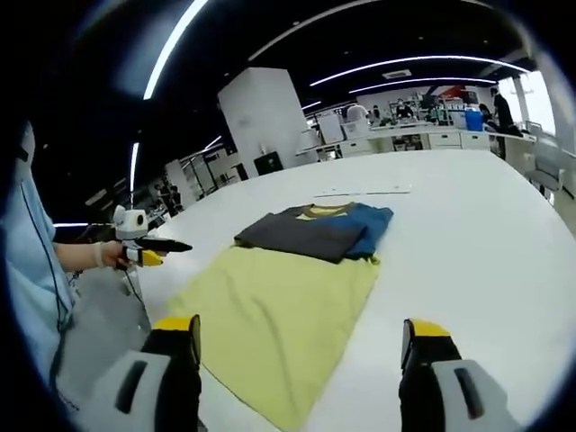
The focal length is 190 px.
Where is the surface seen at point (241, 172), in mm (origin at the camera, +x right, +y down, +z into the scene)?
(-1128, -1151, 3507)

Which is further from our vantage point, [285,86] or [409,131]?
[285,86]

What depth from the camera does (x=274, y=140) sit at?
8.933ft

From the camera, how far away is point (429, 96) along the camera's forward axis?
10.845 feet

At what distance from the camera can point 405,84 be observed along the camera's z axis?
379.5cm

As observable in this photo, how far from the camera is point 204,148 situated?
4989 millimetres

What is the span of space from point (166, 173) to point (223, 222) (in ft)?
18.88

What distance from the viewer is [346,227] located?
34.4cm

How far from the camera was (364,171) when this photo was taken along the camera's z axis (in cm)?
67.0

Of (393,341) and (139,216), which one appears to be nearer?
(393,341)

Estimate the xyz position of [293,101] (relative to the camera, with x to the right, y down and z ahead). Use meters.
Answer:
(-0.089, -2.329, 2.841)

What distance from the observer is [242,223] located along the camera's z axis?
58.9cm

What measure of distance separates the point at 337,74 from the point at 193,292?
533.5 cm

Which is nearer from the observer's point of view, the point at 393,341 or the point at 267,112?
the point at 393,341

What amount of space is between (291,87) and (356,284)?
3.70 metres

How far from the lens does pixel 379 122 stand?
434.6 cm

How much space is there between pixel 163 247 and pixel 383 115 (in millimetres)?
5889
